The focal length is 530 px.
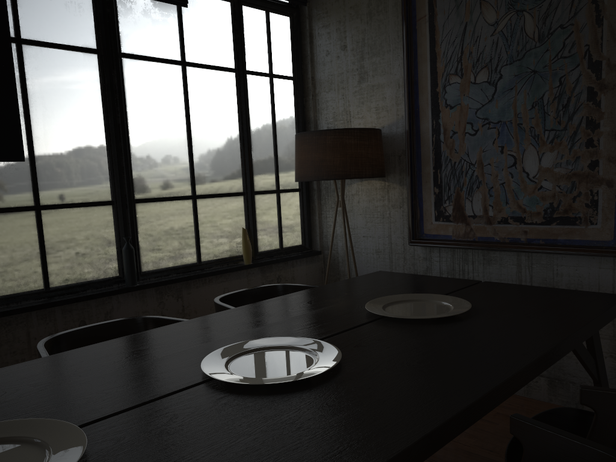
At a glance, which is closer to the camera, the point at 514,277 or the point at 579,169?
the point at 579,169

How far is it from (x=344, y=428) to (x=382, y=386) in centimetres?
31

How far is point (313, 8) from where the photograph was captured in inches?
194

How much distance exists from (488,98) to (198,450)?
3.31 meters

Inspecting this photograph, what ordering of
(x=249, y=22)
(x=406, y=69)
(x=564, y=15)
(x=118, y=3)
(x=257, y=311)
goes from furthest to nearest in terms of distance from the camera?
1. (x=249, y=22)
2. (x=406, y=69)
3. (x=118, y=3)
4. (x=564, y=15)
5. (x=257, y=311)

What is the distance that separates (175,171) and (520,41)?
8.70ft

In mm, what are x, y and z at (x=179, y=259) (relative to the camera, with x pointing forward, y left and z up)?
(4207, 1013, -90)

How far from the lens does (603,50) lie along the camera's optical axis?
3277mm

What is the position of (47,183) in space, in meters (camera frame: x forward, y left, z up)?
(3.47, 1.70, 0.42)

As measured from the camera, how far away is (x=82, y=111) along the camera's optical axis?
3.61m

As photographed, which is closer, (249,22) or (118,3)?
(118,3)

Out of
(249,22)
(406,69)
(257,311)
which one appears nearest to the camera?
(257,311)

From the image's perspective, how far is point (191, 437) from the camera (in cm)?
145

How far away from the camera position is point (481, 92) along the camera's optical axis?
12.6 ft

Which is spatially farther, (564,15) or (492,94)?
(492,94)

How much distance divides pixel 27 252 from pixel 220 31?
7.60ft

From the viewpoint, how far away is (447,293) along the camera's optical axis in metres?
3.05

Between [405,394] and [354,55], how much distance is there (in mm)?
3691

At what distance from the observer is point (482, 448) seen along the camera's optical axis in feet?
10.7

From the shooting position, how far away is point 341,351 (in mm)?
2117

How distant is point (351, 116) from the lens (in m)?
4.78

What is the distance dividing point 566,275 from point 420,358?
2159mm

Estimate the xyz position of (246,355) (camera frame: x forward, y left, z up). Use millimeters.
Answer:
(2114, 242, -427)
